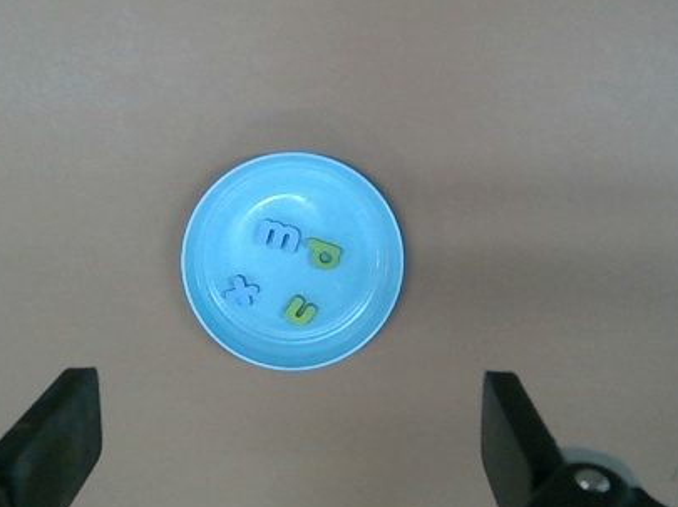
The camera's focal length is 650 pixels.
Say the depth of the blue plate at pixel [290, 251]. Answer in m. 0.603 metres
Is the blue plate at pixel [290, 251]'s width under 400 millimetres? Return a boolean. true
